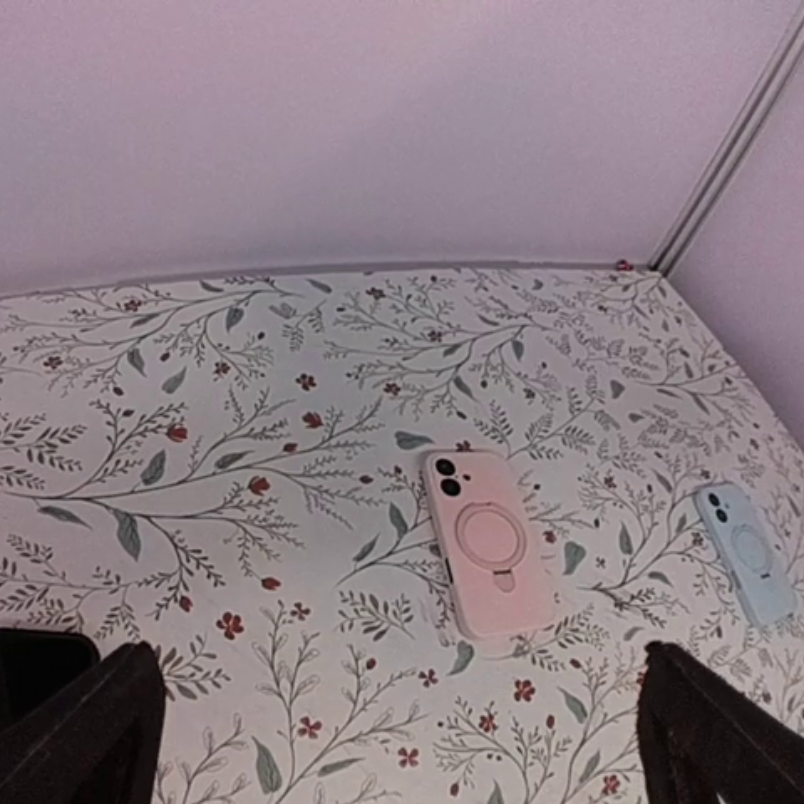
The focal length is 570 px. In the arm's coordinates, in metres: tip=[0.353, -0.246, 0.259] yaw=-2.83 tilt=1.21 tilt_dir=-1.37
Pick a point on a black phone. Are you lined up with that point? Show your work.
Black phone: at (27, 665)
Where the gripper would land if lowered straight down: (268, 772)
Offset right in the picture ≈ -0.147 m
Offset up in the picture ≈ 0.033 m
Picture right, in the arm's axes = (cos(yaw), sin(yaw)) = (cos(-2.83), sin(-2.83)) = (-0.952, -0.307)
Picture up, in the arm's axes = (-sin(yaw), cos(yaw)) = (0.307, -0.952)
Move = offset right × picture right + offset up × picture up = -0.147 × (-0.952, -0.307) + 0.033 × (0.307, -0.952) = (0.150, 0.014) m
Goal = tip + move = (0.353, -0.246) + (0.150, 0.014) = (0.503, -0.232) m
Length of the move = √(0.150² + 0.014²) = 0.151 m
Lined up (within 0.02 m)? 0.151 ≥ 0.02, so no
